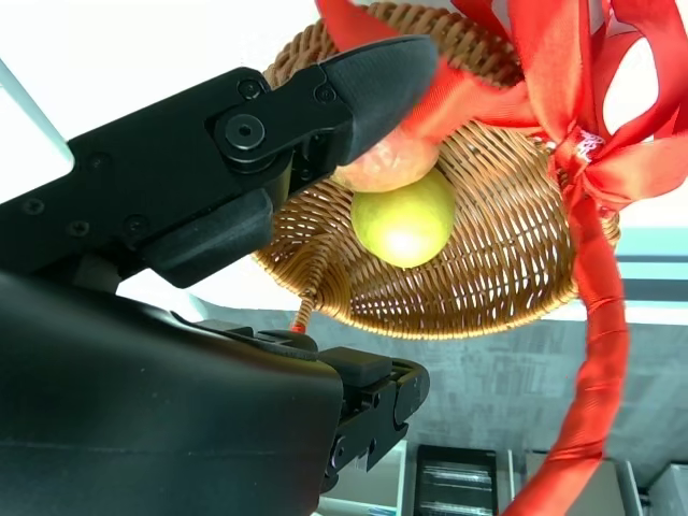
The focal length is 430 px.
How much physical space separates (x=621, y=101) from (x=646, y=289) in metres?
0.19

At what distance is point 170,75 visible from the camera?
0.26 m

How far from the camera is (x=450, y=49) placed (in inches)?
5.94

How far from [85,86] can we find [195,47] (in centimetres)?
9.0

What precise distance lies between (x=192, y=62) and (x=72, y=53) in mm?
78

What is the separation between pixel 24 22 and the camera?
24.8 centimetres

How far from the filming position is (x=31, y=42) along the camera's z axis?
10.12 inches

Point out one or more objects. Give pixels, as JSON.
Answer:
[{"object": "reddish apple", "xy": [386, 168]}, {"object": "basket", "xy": [504, 270]}, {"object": "yellow-green fruit", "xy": [403, 220]}]

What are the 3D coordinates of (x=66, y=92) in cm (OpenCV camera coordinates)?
(-18.9, -11.3, 28.2)

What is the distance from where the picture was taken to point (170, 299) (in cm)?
46.1

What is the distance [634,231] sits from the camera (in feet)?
1.00

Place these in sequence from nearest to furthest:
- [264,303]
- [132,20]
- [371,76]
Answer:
[371,76] < [132,20] < [264,303]

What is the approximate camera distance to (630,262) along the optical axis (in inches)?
12.93

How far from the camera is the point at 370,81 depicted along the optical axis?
0.09 meters

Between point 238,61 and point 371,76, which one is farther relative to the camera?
point 238,61

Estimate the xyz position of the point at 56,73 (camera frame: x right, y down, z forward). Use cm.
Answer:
(-18.8, -12.2, 27.2)

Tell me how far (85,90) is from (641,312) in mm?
472
